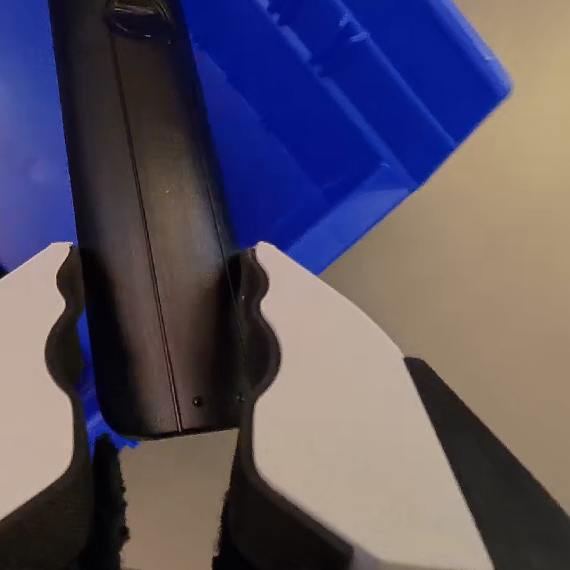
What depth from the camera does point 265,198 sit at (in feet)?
0.796

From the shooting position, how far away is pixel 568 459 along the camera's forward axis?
11.45 inches

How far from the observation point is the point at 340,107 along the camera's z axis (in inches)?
8.13

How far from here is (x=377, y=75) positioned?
7.35 inches

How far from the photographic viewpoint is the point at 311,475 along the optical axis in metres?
0.074

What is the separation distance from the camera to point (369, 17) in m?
0.173
